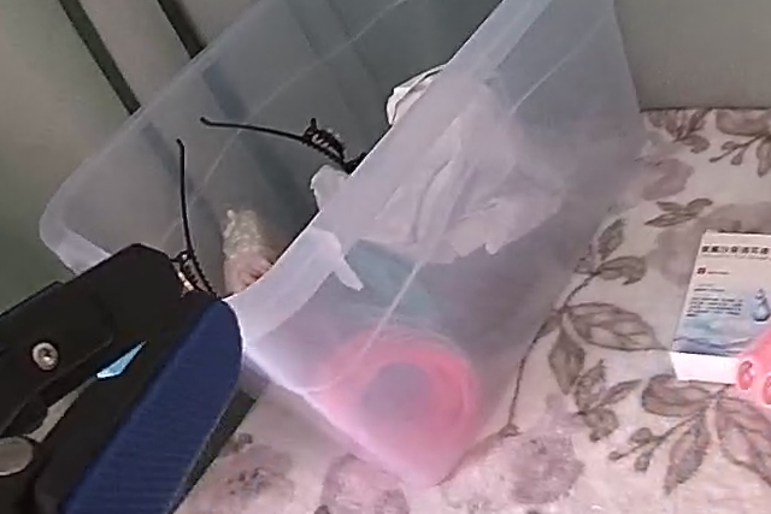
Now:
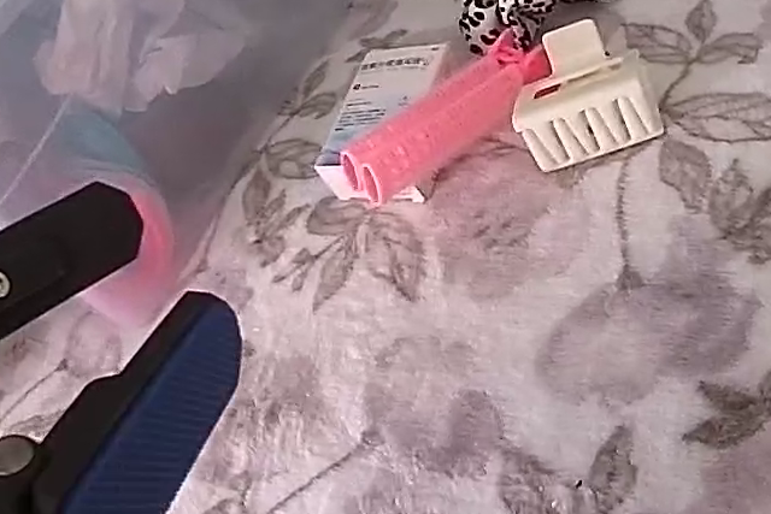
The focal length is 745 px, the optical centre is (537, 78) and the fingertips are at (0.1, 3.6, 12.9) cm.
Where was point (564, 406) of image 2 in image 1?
out of view
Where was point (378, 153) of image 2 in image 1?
out of view
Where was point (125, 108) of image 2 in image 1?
[431, 261]
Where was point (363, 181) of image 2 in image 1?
[761, 385]
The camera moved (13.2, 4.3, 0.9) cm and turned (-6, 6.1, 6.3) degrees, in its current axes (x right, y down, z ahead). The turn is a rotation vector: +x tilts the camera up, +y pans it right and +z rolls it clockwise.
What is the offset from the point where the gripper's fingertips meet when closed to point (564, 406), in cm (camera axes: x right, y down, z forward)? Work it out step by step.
In image 1: out of view, so can't triangulate
Depth ≈ 21.5 cm
Right of the camera ≈ 0.8 cm
Down from the camera ≈ 10.2 cm
Offset = (right, down, depth) − fingertips = (0.8, 10.2, 21.5) − (0.1, 3.6, 12.9) = (0.7, 6.6, 8.6) cm
Would the fingertips close on that exact spot? no
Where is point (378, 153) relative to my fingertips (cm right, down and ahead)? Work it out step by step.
In image 1: out of view, so can't triangulate
Depth ≈ 26.6 cm
Right of the camera = (x − centre x) × depth / focal length = (378 − 537) × 26.6 / 745 = -5.7 cm
Down from the camera = (y − centre y) × depth / focal length = (153 − 78) × 26.6 / 745 = 2.7 cm
Offset = (right, down, depth) − fingertips = (-5.7, 2.7, 26.6) − (0.1, 3.6, 12.9) = (-5.8, -0.9, 13.7) cm
Would the fingertips close on that exact spot? no
